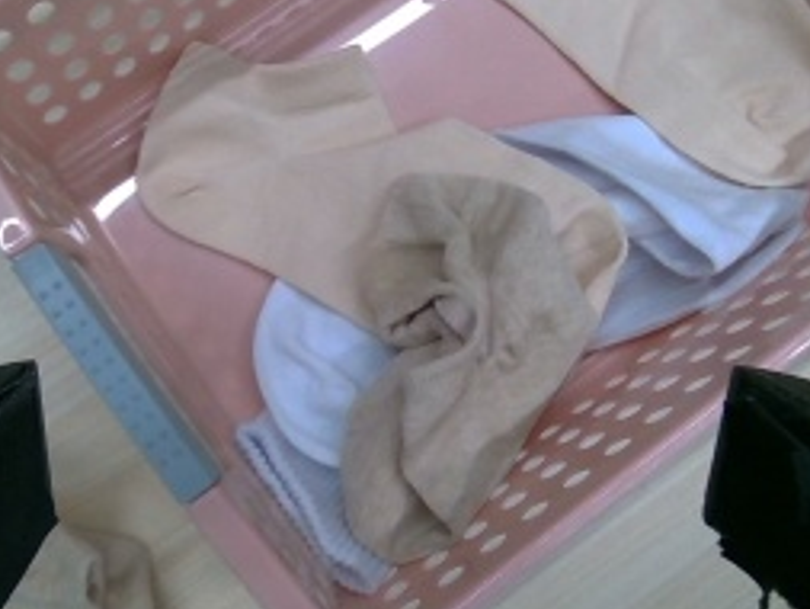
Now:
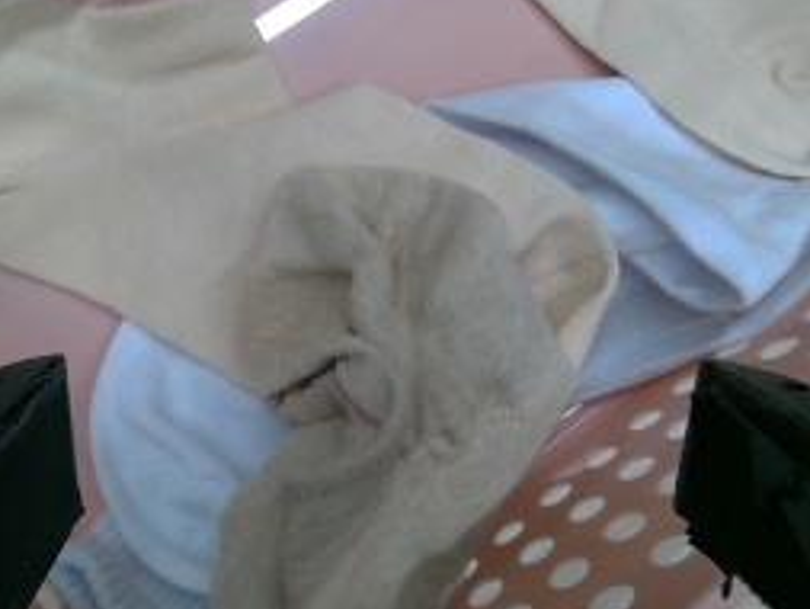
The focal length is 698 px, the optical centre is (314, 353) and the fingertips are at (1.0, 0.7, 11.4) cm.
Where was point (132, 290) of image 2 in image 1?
[284, 258]
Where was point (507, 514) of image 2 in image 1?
[549, 418]
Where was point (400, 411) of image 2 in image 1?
[479, 331]
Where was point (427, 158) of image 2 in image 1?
[494, 169]
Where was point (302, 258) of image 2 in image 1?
[408, 235]
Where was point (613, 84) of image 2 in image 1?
[628, 120]
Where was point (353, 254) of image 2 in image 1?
[445, 232]
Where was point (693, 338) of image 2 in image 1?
[684, 299]
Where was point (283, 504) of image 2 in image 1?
[399, 393]
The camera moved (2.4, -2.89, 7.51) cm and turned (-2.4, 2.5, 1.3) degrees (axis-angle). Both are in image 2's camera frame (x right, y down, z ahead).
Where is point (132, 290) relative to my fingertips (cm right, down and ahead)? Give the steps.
Same point in image 1: (284, 258)
Lens distortion: small
Corrected for the turn = (284, 258) rotated by (2.4, -2.5, -1.3) degrees = (251, 229)
Shift in x = 251 - 132 = 119 px
Pixels from centre = 251 - 314 = -63 px
Depth = (focal length * move right - pixels from centre * move ahead) / shift = (698 * 2.4 - (-63) * 7.51) / 119 = (1675.2 - (-473.13)) / 119 = 2148.33 / 119 = 18.1 cm
Right of the camera = (x - centre x) * depth / focal length = (132 - 314) * 18.1 / 698 = -4.7 cm
Down from the camera = (y - centre y) * depth / focal length = (290 - 353) * 18.1 / 698 = -1.6 cm
From the fingertips = (right, down, depth) - fingertips = (-4.7, -1.6, 18.1) - (1.0, 0.7, 11.4) = (-5.7, -2.3, 6.7) cm
Between the fingers? no
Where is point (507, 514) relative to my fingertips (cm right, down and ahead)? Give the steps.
Same point in image 1: (549, 418)
Lens distortion: small
Corrected for the turn = (549, 418) rotated by (2.4, -2.5, -1.3) degrees = (516, 383)
Shift in y = 383 - 514 = -131 px
Pixels from centre = 383 - 353 = 30 px
Depth = (focal length * move down - pixels from centre * move ahead) / shift = (698 * (-2.89) - 30 * 7.51) / (-131) = (-2017.22 - 225.3) / (-131) = -2242.52 / (-131) = 17.1 cm
Right of the camera = (x - centre x) * depth / focal length = (507 - 314) * 17.1 / 698 = 4.7 cm
Down from the camera = (y - centre y) * depth / focal length = (514 - 353) * 17.1 / 698 = 3.9 cm
From the fingertips = (right, down, depth) - fingertips = (4.7, 3.9, 17.1) - (1.0, 0.7, 11.4) = (3.7, 3.2, 5.7) cm
Between the fingers? no
